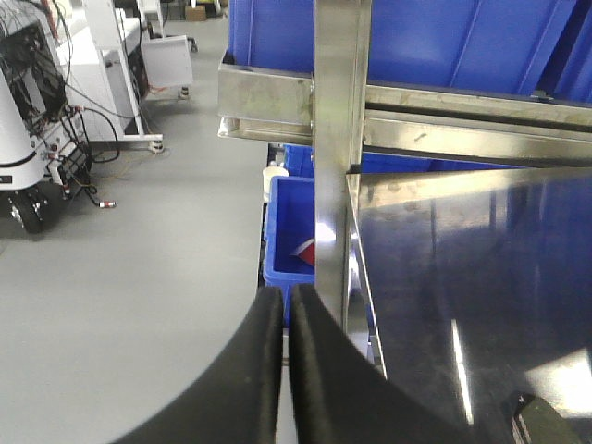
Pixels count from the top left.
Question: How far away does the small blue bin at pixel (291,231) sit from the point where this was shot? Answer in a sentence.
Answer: Seen from the camera, the small blue bin at pixel (291,231) lies at a depth of 119 centimeters.

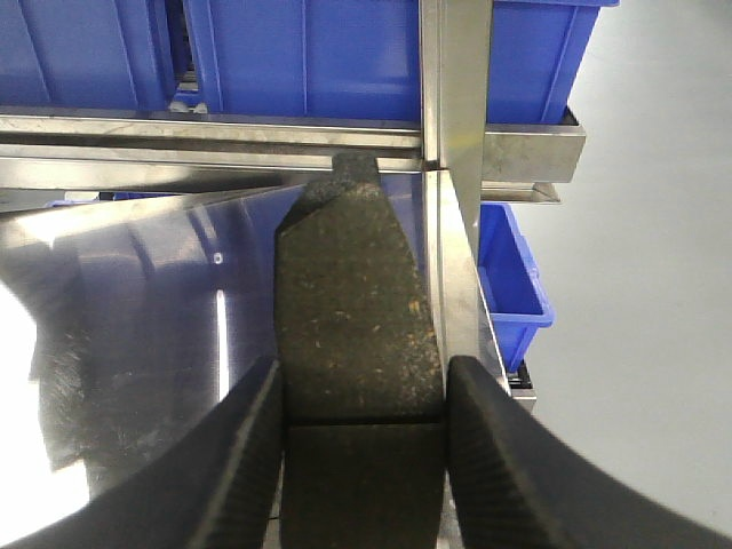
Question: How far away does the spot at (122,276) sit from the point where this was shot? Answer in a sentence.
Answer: Seen from the camera, the spot at (122,276) lies at a depth of 53 centimeters.

